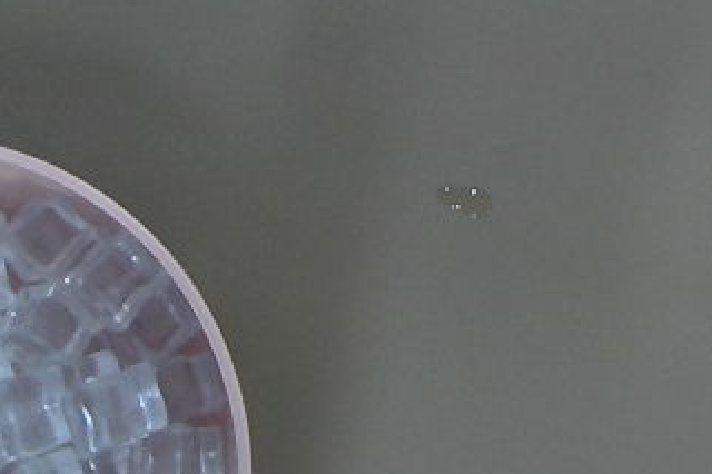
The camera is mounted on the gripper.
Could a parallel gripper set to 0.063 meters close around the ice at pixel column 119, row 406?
yes
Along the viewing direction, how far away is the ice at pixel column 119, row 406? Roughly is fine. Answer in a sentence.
The ice at pixel column 119, row 406 appears at a camera distance of 33 centimeters.
